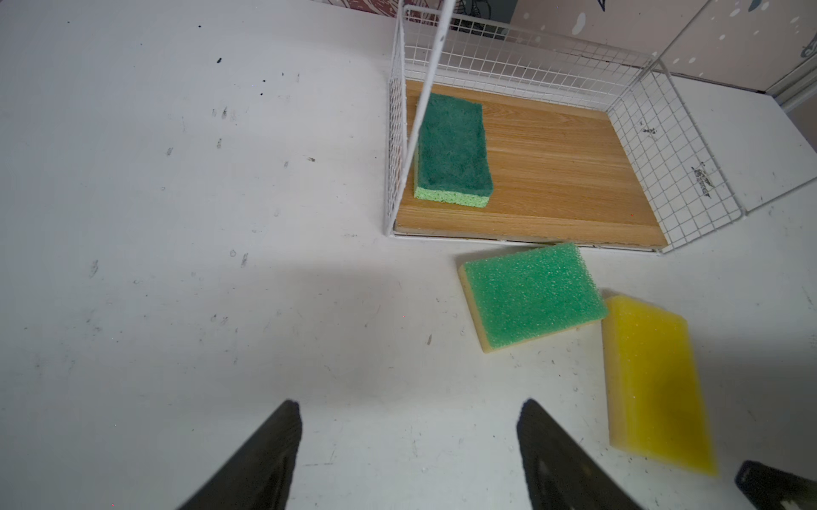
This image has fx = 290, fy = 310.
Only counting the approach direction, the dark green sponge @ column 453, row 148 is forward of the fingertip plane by 22.5 cm.
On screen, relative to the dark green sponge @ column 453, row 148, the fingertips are lower.
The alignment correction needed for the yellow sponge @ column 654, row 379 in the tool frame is 20.1 cm right and 10.3 cm down.
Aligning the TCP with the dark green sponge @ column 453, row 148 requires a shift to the right.
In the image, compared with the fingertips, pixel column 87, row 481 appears lower.
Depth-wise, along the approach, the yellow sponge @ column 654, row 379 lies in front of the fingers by 9.8 cm.
